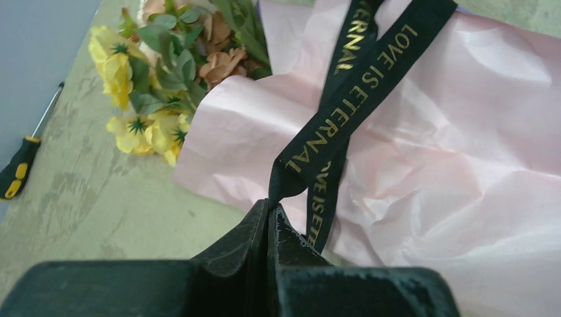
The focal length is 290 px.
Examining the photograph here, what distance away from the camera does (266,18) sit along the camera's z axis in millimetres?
275

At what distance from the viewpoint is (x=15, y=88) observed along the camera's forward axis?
41.7 cm

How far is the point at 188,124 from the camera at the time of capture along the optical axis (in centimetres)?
31.3

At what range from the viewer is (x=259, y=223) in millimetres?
107

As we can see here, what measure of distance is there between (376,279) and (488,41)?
0.198 meters

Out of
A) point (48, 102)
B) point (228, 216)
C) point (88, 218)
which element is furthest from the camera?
point (48, 102)

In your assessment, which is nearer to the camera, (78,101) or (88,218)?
(88,218)

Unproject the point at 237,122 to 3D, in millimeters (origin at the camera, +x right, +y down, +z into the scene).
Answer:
(-35, -28, 216)

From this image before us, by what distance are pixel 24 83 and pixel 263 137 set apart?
1.440 feet

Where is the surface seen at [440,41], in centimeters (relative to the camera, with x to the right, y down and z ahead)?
(9.8, -7.4, 17.7)

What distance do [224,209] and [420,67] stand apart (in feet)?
0.765

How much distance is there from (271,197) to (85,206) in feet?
1.211

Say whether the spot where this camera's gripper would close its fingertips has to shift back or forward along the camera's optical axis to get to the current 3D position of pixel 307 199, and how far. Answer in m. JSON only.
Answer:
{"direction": "forward", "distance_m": 0.049}

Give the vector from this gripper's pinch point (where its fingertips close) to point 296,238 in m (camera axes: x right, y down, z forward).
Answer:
(0.011, 0.002, -0.055)

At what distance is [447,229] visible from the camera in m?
0.181

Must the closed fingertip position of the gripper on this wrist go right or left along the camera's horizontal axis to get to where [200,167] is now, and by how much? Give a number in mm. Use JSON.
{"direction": "left", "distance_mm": 74}

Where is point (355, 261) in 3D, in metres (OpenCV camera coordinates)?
(0.051, 0.072, 0.202)

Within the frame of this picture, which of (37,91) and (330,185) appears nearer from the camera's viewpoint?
(330,185)

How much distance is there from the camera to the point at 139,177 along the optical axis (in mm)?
367

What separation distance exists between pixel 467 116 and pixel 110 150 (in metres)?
0.420

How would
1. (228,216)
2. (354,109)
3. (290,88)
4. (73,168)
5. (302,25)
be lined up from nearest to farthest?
(354,109), (290,88), (302,25), (228,216), (73,168)

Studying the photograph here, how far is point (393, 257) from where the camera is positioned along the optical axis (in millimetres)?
186

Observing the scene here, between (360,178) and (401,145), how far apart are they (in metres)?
0.038

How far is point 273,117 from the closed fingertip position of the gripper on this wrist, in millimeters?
78

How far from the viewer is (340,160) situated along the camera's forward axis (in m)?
0.190

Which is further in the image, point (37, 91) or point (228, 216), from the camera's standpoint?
point (37, 91)

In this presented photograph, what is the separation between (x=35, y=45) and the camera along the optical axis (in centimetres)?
42.1
